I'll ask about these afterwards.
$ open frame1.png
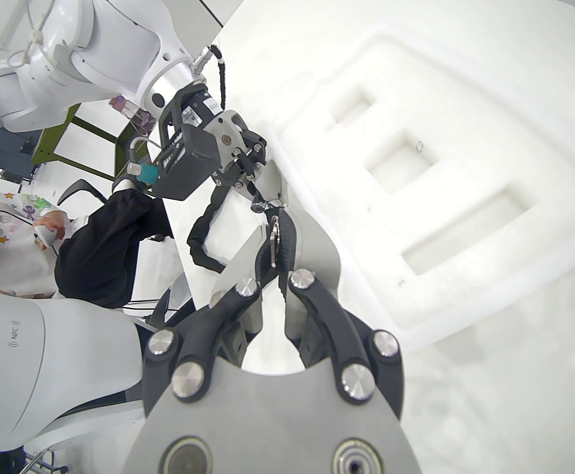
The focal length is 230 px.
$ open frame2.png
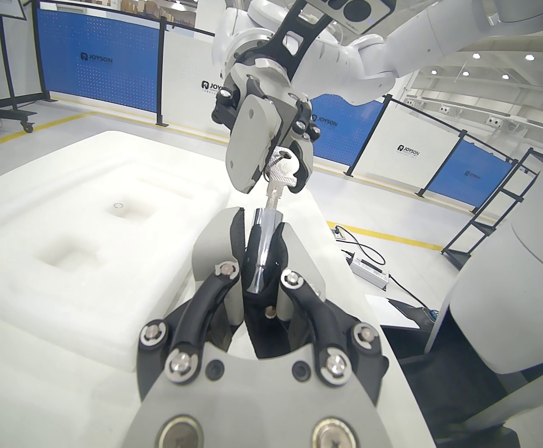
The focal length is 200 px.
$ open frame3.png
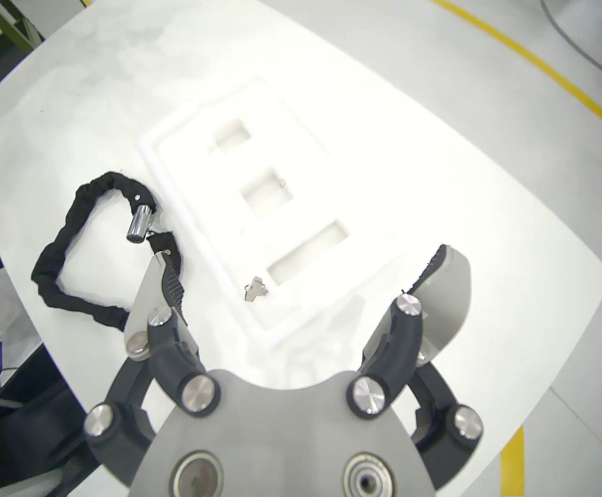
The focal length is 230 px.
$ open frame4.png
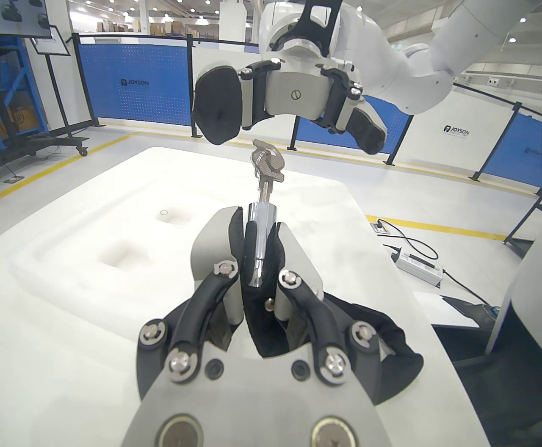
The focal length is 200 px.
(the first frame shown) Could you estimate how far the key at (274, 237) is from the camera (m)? 0.118 m
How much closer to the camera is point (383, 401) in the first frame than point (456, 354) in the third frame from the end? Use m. 0.399 m
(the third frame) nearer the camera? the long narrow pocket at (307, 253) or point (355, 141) The long narrow pocket at (307, 253)
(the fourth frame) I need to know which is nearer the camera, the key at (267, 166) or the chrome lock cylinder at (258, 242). The chrome lock cylinder
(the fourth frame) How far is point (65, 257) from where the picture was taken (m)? 0.206 m
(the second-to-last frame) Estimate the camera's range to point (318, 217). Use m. 0.255 m
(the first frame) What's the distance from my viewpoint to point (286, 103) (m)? 0.355 m
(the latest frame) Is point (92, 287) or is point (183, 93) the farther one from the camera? Point (183, 93)
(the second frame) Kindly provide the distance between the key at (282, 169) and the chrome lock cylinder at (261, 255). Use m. 0.059 m
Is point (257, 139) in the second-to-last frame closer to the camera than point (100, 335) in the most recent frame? No
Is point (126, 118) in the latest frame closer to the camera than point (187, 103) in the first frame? No
